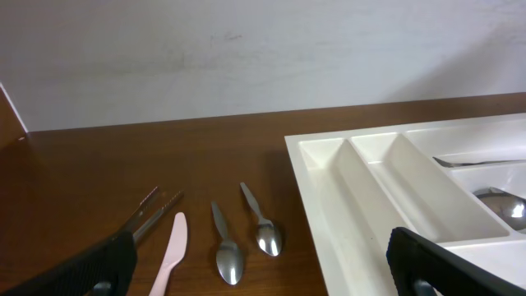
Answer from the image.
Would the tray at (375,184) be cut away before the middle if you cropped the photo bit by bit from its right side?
yes

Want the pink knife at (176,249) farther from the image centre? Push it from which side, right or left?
right

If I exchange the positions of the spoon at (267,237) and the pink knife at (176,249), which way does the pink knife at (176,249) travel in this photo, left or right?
right

